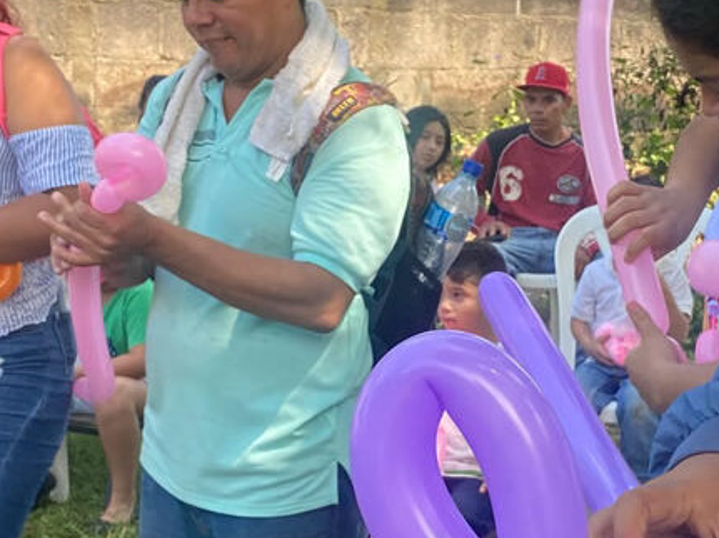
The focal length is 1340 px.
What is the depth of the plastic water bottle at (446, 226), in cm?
297.3
